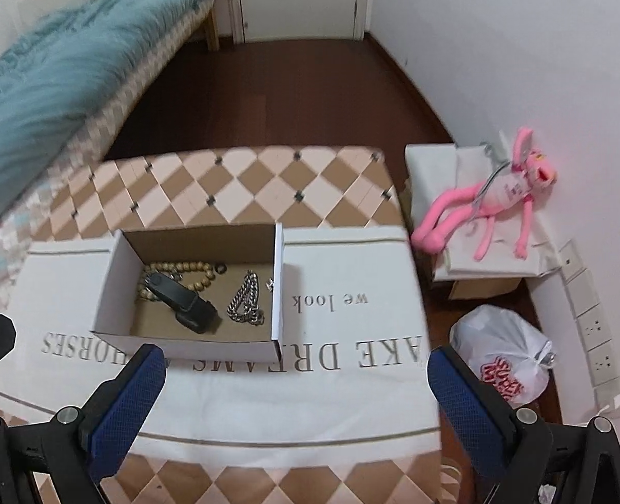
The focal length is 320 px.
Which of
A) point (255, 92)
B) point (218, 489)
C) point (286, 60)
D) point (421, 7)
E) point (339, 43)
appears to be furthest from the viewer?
point (339, 43)

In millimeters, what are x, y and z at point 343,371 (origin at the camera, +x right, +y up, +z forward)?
(34, -118, 298)

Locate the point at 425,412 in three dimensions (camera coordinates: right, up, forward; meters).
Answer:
(0.118, -0.159, 0.273)

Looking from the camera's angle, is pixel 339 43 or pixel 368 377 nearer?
pixel 368 377

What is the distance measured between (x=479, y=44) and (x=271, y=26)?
1.605 metres

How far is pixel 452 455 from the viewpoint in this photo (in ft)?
1.959

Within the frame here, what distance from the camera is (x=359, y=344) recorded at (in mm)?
314

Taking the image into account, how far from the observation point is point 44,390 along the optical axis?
0.832 ft

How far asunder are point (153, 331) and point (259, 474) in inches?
7.44

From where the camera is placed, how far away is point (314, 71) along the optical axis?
157.9cm

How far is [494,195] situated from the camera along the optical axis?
703 mm

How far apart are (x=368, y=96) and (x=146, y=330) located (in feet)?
4.887

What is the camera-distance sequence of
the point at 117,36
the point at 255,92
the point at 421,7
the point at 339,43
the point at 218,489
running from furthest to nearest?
the point at 339,43, the point at 255,92, the point at 421,7, the point at 117,36, the point at 218,489

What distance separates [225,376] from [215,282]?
0.358 ft

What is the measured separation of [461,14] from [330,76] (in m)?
0.870

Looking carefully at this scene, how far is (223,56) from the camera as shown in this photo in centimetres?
172.6

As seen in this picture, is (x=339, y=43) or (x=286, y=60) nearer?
(x=286, y=60)

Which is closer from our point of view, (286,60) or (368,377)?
(368,377)

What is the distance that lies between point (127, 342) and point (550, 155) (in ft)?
3.003

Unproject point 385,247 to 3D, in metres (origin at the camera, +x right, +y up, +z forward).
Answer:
(0.092, 0.005, 0.380)

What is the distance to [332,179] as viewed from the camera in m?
0.442

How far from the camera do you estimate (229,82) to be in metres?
1.504

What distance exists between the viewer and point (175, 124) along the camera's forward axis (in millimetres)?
1282
